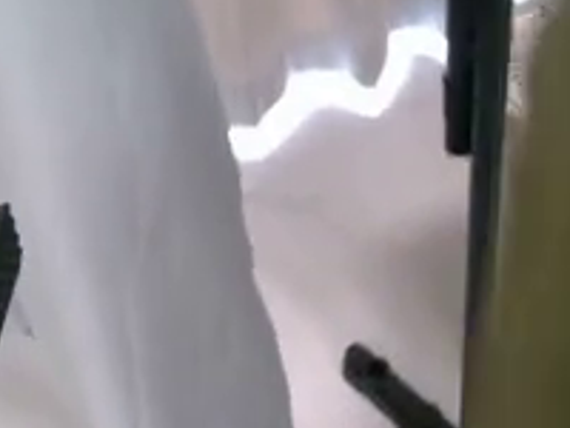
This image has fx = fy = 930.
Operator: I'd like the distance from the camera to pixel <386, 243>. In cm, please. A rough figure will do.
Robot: 126 cm
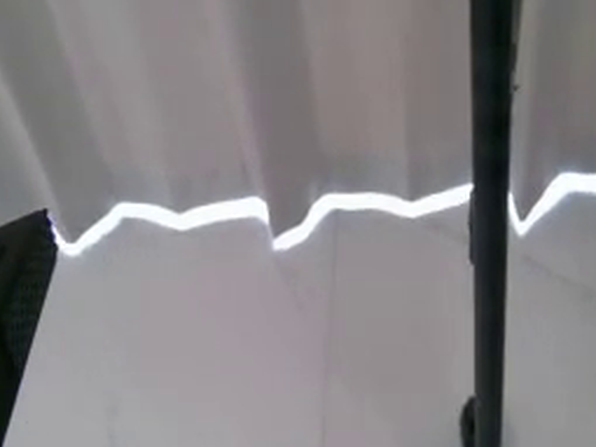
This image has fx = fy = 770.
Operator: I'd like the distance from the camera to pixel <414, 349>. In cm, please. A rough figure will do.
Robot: 109 cm
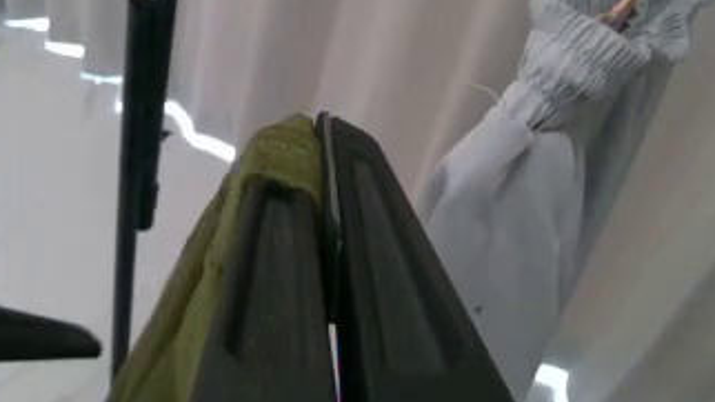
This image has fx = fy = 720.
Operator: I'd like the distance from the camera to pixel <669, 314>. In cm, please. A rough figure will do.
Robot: 116 cm
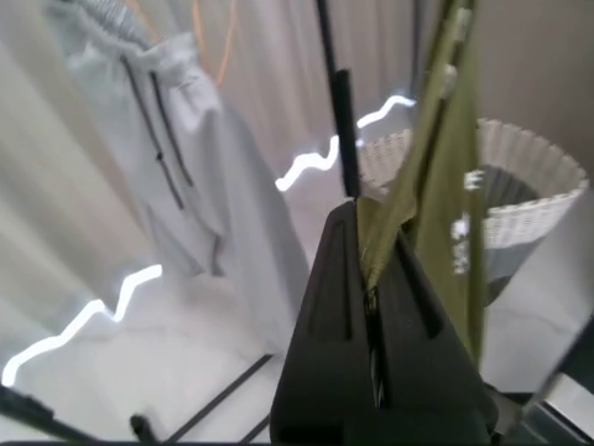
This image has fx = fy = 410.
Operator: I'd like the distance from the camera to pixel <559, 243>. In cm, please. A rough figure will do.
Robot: 122 cm
